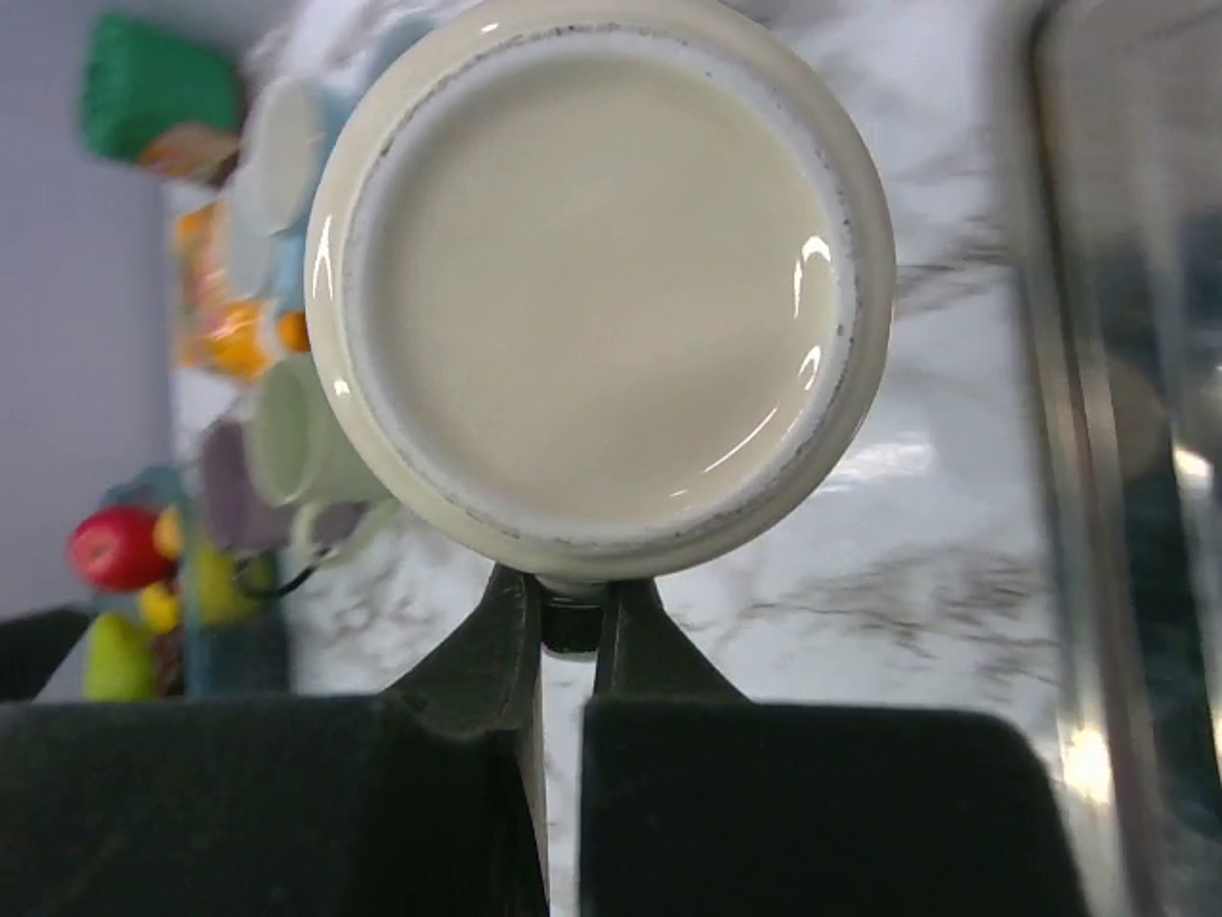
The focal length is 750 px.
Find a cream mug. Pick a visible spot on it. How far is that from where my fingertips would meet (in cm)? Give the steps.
Where the fingertips would meet: pixel (585, 562), depth ≈ 14.9 cm
Cream mug: pixel (600, 247), depth ≈ 10.4 cm
Forward = object depth - fingertip depth = 10.4 - 14.9 = -4.5 cm
Right of the fingertips ≈ 0.4 cm
Down from the fingertips ≈ -5.0 cm
Straight-line distance = sqrt(forward^2 + right^2 + down^2) = sqrt((-4.5)^2 + 0.4^2 + (-5.0)^2) = 6.7 cm
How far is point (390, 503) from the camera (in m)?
0.520
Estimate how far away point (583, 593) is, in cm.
11.3
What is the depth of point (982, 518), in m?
0.270
